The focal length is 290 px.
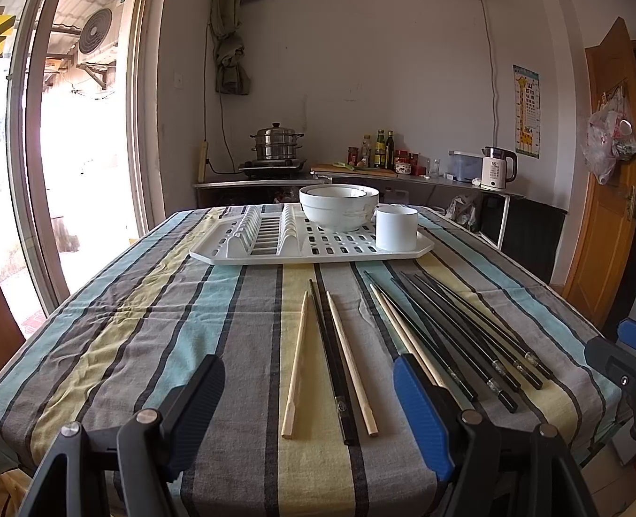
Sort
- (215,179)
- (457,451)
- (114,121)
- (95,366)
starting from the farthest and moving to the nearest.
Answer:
(215,179) → (114,121) → (95,366) → (457,451)

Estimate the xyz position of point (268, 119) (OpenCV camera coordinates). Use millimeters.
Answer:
(-316, -931, 1744)

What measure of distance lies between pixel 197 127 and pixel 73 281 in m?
1.79

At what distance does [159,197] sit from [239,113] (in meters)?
0.89

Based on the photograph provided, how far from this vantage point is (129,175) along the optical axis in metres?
1.13

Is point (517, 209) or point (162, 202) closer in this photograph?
point (162, 202)

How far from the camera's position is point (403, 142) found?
1.71 metres

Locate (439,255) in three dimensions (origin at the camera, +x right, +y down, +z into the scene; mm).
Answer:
(208, -8, 467)

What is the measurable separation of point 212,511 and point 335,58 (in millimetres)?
2061

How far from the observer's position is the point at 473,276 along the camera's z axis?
0.39m

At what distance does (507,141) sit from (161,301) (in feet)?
7.14

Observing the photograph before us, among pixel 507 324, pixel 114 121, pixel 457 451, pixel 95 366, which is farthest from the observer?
pixel 114 121

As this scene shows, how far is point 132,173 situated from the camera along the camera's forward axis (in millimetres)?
1131

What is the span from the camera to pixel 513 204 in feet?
5.17

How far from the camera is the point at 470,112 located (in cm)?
156.5

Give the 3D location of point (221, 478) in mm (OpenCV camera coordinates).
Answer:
(-55, 127, 125)

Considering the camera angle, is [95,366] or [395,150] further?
[395,150]

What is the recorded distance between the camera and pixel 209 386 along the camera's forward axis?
9.0cm

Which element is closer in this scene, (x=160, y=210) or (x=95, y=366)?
(x=95, y=366)

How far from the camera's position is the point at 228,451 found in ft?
0.47

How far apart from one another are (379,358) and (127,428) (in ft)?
0.69

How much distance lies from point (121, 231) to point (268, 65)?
4.539ft

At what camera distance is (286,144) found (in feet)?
5.00
